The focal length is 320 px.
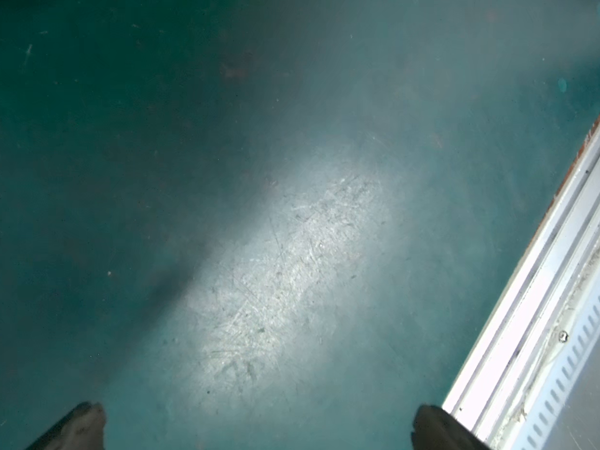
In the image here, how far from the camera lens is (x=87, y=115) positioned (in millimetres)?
141

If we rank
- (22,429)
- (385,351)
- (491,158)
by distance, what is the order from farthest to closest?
(491,158) > (385,351) > (22,429)

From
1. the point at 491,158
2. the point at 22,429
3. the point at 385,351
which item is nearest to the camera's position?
the point at 22,429

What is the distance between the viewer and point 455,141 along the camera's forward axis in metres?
0.253

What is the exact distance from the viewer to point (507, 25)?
0.908ft

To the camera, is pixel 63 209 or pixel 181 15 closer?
pixel 63 209

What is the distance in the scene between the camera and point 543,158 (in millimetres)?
302

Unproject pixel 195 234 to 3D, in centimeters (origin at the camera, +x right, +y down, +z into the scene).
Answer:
(-5.6, 0.5, 16.5)

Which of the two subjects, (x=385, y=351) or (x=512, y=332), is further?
(x=512, y=332)

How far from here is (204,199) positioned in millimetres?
167

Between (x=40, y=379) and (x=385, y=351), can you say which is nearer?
(x=40, y=379)

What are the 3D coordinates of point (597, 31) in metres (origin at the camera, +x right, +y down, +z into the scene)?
(0.262, -0.160, 0.334)

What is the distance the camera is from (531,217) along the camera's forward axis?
297 millimetres

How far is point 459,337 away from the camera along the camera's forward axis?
0.260m

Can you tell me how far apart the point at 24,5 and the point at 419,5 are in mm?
228

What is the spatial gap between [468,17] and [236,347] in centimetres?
26.8

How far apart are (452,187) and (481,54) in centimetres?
9.6

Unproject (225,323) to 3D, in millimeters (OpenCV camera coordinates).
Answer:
(-42, 51, 173)

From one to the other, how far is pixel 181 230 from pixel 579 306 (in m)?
0.361

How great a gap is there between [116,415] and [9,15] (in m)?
0.176

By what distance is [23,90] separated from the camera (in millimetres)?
129

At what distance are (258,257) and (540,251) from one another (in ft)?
0.840

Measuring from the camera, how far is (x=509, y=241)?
284mm
